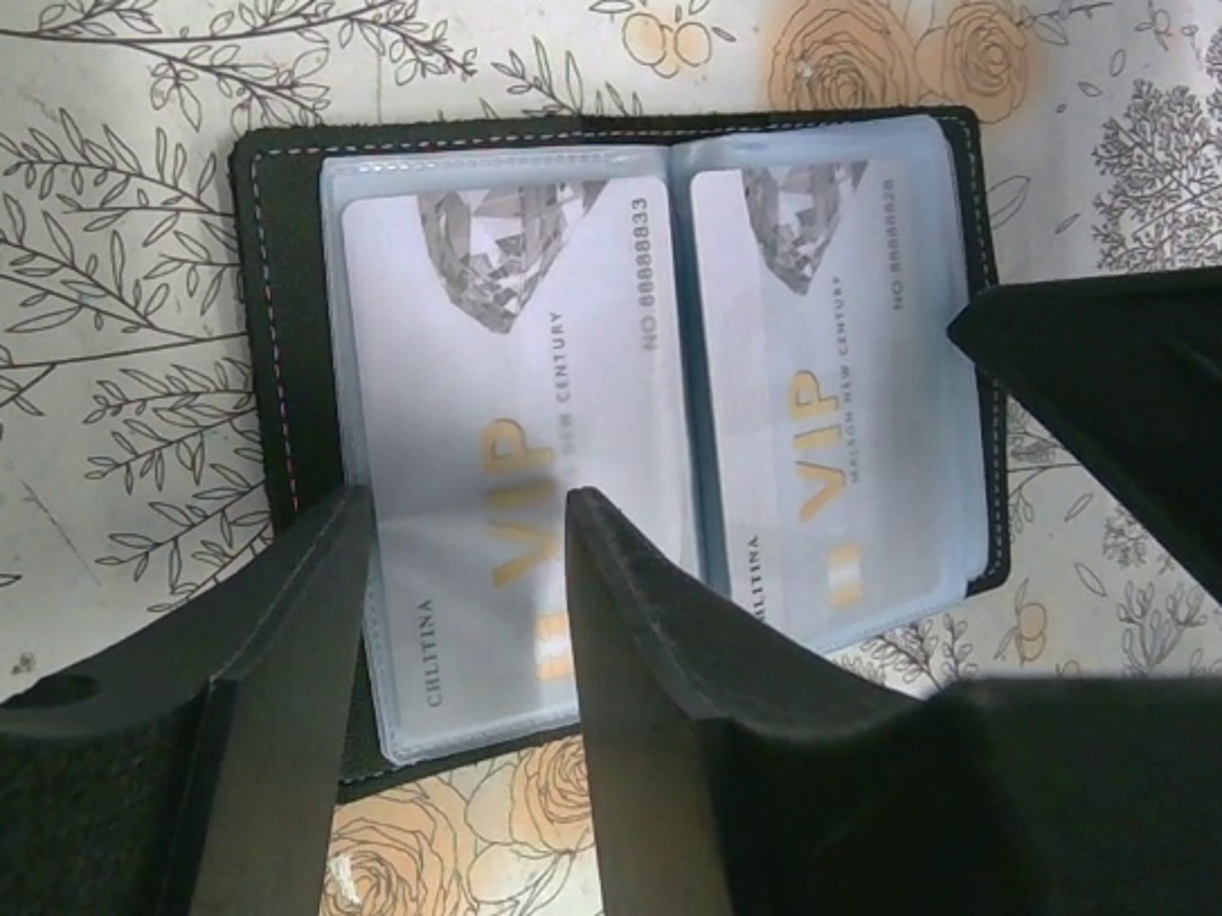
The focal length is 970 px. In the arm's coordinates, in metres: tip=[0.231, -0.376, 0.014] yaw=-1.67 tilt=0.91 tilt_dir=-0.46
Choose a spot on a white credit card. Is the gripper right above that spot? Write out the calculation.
White credit card: pixel (514, 331)
Where the gripper would land: (455, 503)
Error right in the image ≈ 0.009 m
Error up in the image ≈ 0.027 m
Image right, in the arm's axes = (cos(yaw), sin(yaw)) = (cos(-1.67), sin(-1.67)) = (-0.099, -0.995)
Image up, in the arm's axes = (-sin(yaw), cos(yaw)) = (0.995, -0.099)
Move = error right × image right + error up × image up = 0.009 × (-0.099, -0.995) + 0.027 × (0.995, -0.099) = (0.026, -0.012) m
Goal = tip + move = (0.231, -0.376) + (0.026, -0.012) = (0.257, -0.388) m
Length of the move = √(0.026² + (-0.012)²) = 0.029 m
Lined up (within 0.02 m)? 0.029 ≥ 0.02, so no
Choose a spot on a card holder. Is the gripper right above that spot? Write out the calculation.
Card holder: pixel (282, 156)
Where the gripper would land: (455, 503)
Error right in the image ≈ -0.026 m
Error up in the image ≈ 0.054 m
Image right, in the arm's axes = (cos(yaw), sin(yaw)) = (cos(-1.67), sin(-1.67)) = (-0.099, -0.995)
Image up, in the arm's axes = (-sin(yaw), cos(yaw)) = (0.995, -0.099)
Move = error right × image right + error up × image up = -0.026 × (-0.099, -0.995) + 0.054 × (0.995, -0.099) = (0.056, 0.021) m
Goal = tip + move = (0.231, -0.376) + (0.056, 0.021) = (0.287, -0.355) m
Length of the move = √(0.056² + 0.021²) = 0.060 m
Lined up (within 0.02 m)? 0.060 ≥ 0.02, so no
